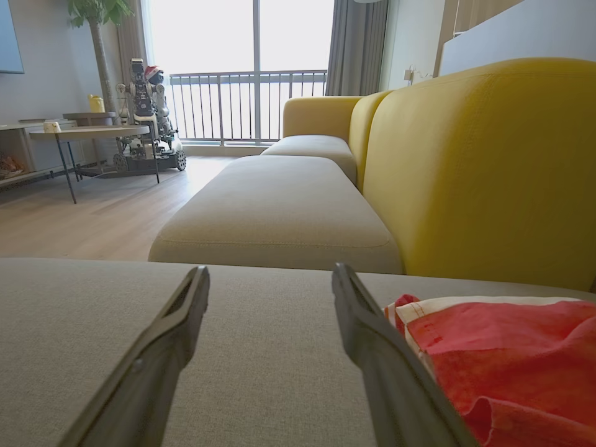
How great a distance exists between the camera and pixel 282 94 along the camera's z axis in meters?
3.596

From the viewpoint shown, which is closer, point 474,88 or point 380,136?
point 474,88

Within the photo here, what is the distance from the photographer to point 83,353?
0.269m

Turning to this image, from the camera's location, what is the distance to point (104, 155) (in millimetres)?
2878

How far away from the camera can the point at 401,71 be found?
2.412 meters

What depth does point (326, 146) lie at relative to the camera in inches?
75.05

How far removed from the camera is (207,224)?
68.1 cm

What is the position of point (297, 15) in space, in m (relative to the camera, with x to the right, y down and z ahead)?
(-0.010, -2.246, 3.304)

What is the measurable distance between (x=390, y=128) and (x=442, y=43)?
90.8 cm

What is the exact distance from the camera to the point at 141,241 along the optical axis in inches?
55.80

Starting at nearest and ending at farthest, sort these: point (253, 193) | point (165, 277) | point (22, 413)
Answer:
point (22, 413), point (165, 277), point (253, 193)

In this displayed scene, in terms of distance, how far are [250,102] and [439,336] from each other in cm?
379.3

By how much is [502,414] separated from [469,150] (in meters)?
0.469

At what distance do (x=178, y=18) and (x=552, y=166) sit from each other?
4051mm

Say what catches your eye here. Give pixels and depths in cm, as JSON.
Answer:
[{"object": "wooden floor", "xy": [53, 218], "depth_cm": 169.2}, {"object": "yellow sofa", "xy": [488, 168], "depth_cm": 54.2}]

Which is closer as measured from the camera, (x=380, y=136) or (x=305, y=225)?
(x=305, y=225)

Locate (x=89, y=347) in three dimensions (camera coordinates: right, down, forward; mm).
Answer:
(-201, 121, 275)

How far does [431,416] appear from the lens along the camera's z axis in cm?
5.9
